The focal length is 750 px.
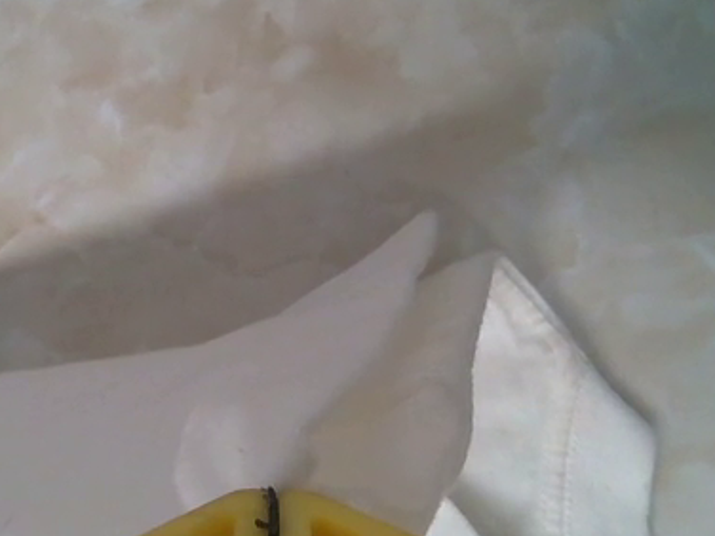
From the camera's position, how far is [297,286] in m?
0.27

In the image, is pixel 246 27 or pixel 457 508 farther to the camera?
pixel 246 27

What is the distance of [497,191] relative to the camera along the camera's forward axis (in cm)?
25.9

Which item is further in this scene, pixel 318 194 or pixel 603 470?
pixel 318 194

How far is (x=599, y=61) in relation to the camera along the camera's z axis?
0.861 ft

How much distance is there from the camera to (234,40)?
0.973 ft

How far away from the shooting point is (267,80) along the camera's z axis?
28.8 cm

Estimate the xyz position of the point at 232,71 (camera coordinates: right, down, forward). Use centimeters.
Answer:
(-5.0, -7.9, 29.3)

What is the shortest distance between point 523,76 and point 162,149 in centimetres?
13.8

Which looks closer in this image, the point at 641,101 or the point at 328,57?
the point at 641,101

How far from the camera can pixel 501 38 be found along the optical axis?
0.27 meters

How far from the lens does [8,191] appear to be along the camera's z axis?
30.2 cm

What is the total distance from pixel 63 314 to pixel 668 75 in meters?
0.23

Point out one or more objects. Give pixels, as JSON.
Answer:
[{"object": "white t-shirt", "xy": [44, 451]}]

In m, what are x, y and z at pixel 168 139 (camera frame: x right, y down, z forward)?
(-0.076, -0.051, 0.291)

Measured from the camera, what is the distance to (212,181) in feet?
0.93

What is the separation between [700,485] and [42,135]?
27.2cm

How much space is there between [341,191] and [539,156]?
68 mm
